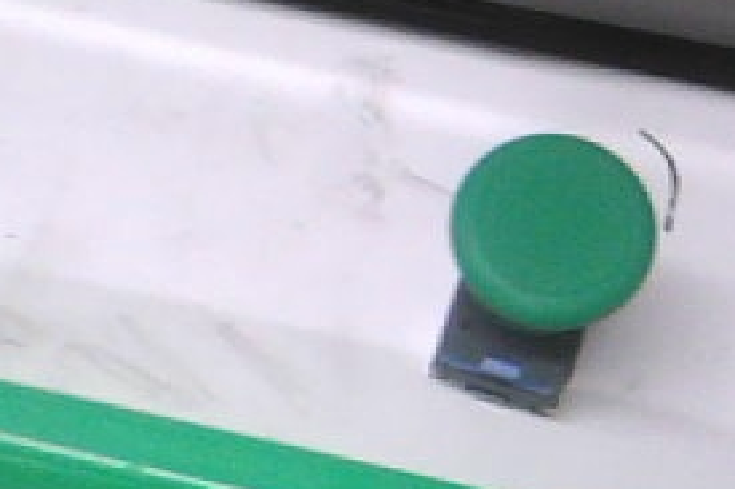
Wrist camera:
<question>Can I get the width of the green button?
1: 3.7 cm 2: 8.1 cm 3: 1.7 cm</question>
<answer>1</answer>
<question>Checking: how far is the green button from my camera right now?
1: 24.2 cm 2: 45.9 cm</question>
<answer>1</answer>
